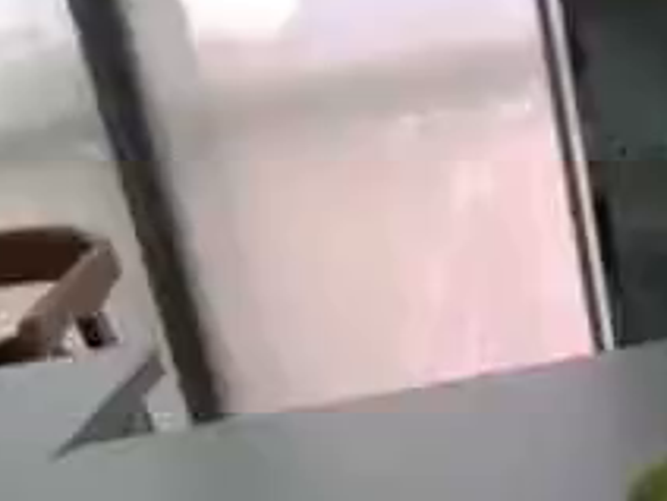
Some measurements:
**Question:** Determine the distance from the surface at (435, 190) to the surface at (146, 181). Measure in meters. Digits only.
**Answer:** 0.46

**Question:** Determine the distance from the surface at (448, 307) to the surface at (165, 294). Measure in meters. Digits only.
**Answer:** 0.46

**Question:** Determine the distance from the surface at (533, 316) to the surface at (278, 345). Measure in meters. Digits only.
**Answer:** 0.43

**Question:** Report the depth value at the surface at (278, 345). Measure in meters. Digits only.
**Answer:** 1.82

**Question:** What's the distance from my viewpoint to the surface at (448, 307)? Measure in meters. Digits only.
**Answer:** 1.75

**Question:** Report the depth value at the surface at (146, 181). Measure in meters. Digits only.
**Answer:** 1.79

